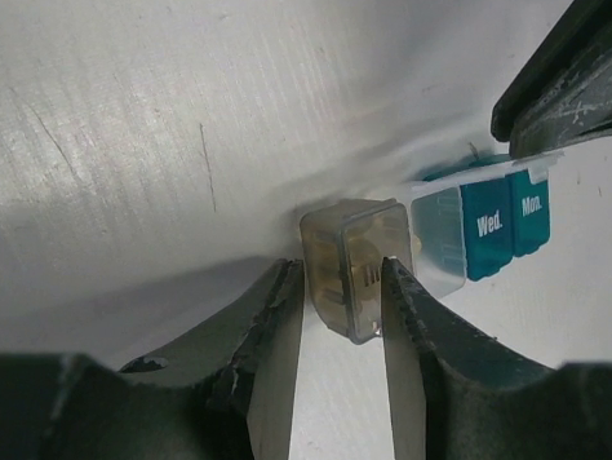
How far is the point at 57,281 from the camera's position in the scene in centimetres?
12.0

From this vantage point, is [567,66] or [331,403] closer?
[567,66]

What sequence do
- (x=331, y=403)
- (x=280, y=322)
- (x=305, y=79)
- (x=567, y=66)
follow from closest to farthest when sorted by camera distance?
(x=280, y=322) → (x=567, y=66) → (x=305, y=79) → (x=331, y=403)

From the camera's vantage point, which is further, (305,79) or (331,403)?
(331,403)

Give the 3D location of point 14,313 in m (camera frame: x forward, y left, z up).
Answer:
(0.116, 0.064, -0.018)

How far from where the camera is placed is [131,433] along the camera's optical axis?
0.042m

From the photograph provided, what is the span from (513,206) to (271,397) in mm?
137

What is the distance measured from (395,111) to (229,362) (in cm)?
12.8

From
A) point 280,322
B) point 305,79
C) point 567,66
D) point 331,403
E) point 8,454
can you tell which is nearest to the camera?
point 8,454

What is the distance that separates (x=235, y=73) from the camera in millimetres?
140

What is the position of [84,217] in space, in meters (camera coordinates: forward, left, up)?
(0.122, 0.052, 0.003)

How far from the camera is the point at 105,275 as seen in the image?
4.97 inches

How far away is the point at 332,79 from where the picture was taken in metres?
0.160

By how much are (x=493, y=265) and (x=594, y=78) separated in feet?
0.269

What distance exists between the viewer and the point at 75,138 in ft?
0.389

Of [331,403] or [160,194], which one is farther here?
[331,403]

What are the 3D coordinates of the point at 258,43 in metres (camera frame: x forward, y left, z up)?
(0.143, 0.013, 0.053)

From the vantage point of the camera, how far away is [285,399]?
4.34 inches

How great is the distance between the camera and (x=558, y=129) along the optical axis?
134 millimetres

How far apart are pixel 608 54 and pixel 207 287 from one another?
122 millimetres

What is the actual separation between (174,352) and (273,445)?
0.087 ft

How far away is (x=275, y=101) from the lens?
0.487 feet
